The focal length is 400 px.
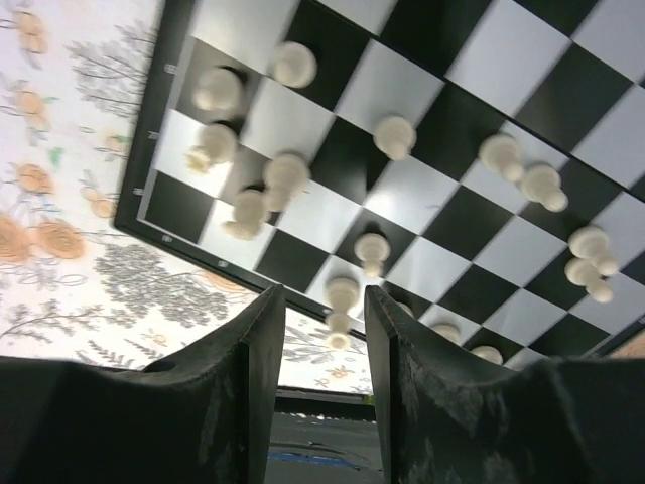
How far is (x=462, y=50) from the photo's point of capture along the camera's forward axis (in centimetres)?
14.6

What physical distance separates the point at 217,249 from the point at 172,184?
0.132ft

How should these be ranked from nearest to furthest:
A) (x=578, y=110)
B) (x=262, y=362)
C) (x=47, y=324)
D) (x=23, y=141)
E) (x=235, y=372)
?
(x=235, y=372) < (x=262, y=362) < (x=578, y=110) < (x=23, y=141) < (x=47, y=324)

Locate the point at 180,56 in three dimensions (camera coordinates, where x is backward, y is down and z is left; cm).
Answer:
(-15.8, -7.6, 5.9)

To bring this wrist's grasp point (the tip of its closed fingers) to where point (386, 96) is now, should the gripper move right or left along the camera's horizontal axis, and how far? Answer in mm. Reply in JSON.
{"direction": "right", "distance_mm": 26}

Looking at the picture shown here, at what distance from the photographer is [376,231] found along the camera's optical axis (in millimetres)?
193

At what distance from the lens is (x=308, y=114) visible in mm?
165

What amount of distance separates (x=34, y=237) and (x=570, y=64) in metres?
0.291

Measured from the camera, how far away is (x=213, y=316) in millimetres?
259

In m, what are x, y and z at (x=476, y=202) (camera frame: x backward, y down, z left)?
(-0.179, -0.020, -0.068)

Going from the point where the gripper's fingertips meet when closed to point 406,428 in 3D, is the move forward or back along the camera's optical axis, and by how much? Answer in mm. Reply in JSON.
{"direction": "back", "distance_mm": 72}

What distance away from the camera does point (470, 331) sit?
223 mm

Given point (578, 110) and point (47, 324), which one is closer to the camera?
point (578, 110)

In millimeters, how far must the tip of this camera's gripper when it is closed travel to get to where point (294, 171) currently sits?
57

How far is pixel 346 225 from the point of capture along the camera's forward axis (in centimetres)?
19.2

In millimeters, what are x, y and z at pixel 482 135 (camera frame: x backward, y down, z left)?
(-163, -46, -64)

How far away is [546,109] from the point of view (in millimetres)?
155

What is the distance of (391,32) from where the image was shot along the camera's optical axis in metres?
0.146

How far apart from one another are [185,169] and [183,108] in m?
0.029

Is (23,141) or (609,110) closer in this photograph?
(609,110)

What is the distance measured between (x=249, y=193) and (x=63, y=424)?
0.517 feet

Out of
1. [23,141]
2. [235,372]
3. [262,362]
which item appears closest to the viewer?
[235,372]

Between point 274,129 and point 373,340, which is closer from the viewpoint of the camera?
point 373,340

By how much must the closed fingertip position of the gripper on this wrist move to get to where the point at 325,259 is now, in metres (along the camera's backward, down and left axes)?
(-0.056, -0.012, -0.001)

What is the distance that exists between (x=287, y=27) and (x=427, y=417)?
0.143 m

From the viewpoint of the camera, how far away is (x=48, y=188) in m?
0.217

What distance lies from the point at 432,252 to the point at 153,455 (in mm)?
166
